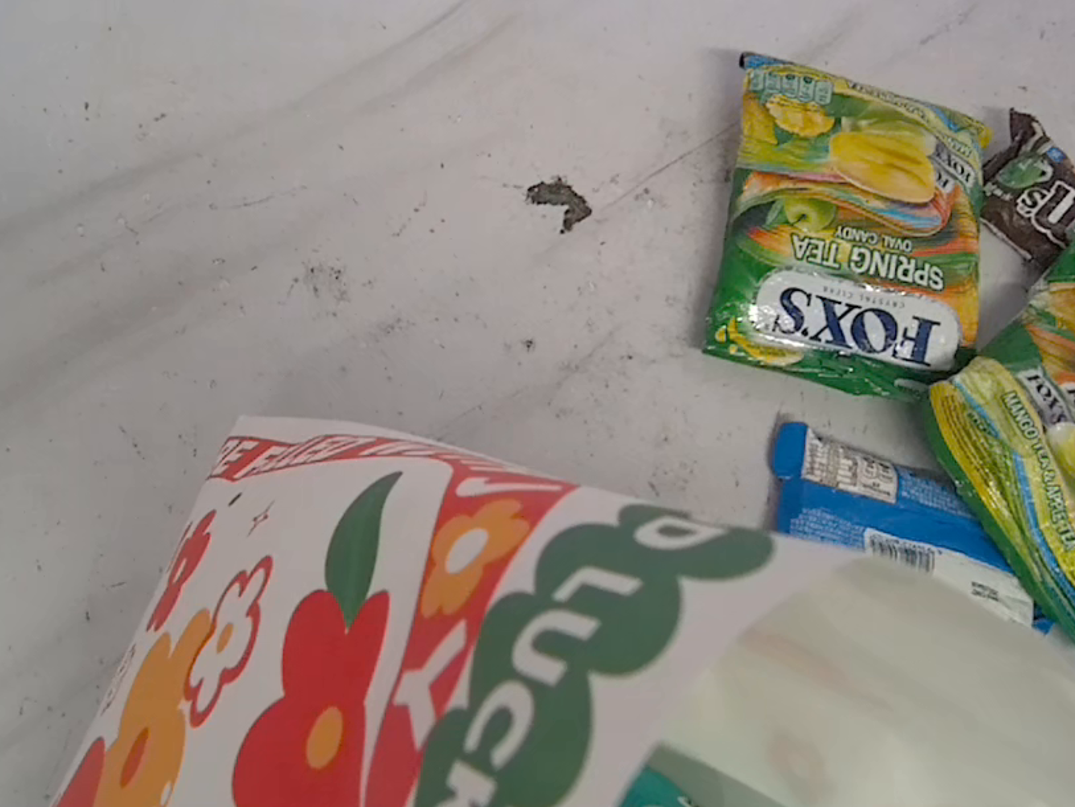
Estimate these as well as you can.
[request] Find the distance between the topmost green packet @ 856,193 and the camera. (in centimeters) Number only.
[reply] 41.2
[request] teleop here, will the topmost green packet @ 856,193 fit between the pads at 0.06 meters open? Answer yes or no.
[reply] no
